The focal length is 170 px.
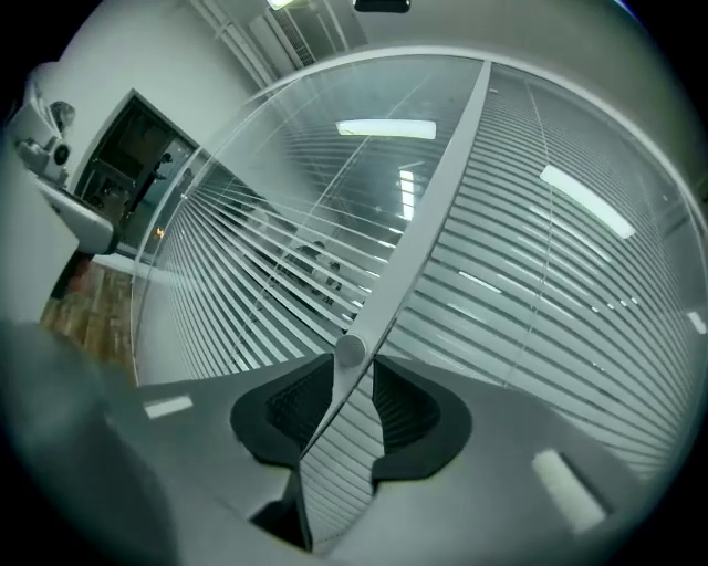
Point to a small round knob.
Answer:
[351, 350]

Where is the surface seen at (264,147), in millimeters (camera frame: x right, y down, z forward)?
(-304, -451, 444)

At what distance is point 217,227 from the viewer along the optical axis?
0.392m

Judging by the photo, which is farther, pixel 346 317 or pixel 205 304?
pixel 205 304

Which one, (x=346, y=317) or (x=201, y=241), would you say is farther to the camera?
(x=201, y=241)

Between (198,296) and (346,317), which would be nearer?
(346,317)

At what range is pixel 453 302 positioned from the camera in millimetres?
178

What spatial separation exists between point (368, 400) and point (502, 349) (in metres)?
0.169

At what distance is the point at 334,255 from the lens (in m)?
0.245

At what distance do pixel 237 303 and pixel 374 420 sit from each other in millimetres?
302

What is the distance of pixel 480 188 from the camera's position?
199 millimetres

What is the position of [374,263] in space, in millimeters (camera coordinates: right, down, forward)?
(27, -21, 221)

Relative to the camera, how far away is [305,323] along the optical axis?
0.745ft

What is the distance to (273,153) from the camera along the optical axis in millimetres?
406

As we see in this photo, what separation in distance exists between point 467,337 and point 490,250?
0.373ft

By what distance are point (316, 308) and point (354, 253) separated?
0.095 m

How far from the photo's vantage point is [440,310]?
0.181 m

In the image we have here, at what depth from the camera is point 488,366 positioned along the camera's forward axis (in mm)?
146
